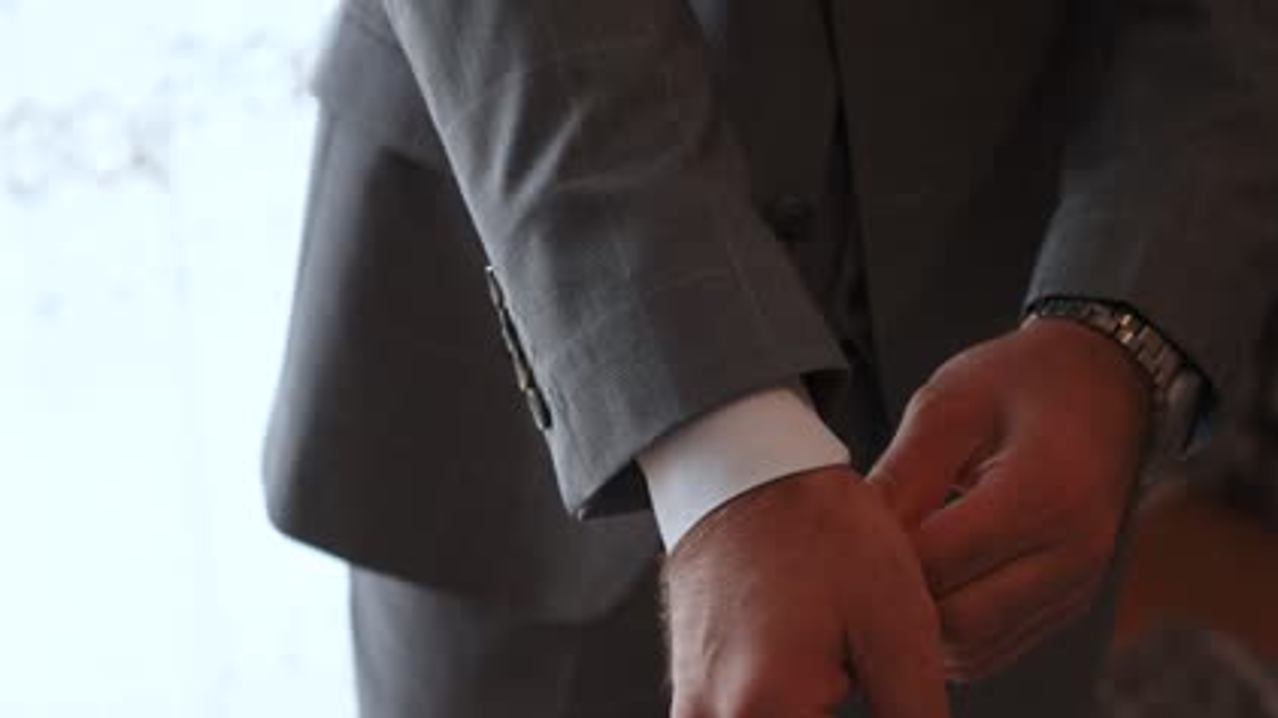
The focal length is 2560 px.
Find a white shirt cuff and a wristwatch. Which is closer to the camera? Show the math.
White shirt cuff: at (734, 455), depth ~ 90.5 cm
Wristwatch: at (1152, 362), depth ~ 106.3 cm
Comparison: 90.5 < 106.3
Closer: white shirt cuff
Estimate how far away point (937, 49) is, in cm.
110.4
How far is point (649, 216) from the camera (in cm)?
92.4
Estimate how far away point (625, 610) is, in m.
1.187
